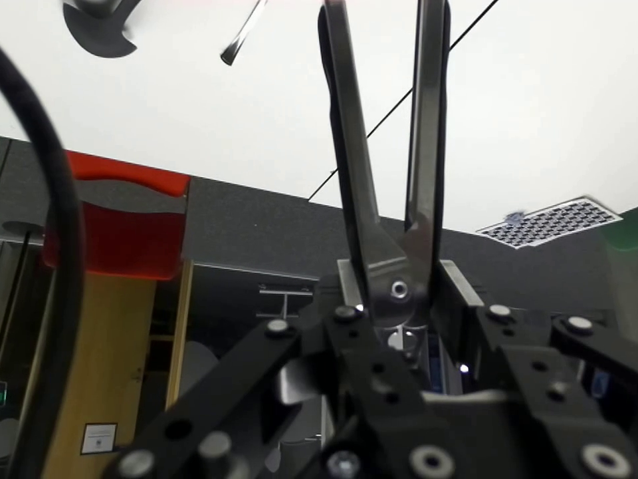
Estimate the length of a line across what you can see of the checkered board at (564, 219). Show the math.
True size ≈ 28.8 cm
Opposite edges: (496, 240), (604, 207)
Size in pixels = √((604 − 496)² + (240 − 207)²) = 113 px
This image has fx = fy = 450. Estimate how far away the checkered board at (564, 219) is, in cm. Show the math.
Depth = focal length × true size / size in pixels = 450 × 28.8 / 113 = 114.7 cm
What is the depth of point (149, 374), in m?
5.01
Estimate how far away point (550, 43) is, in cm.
63.7
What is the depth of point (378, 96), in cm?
75.0
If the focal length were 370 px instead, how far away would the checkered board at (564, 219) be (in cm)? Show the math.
Depth = focal length × true size / size in pixels = 370 × 28.8 / 113 = 94.3 cm
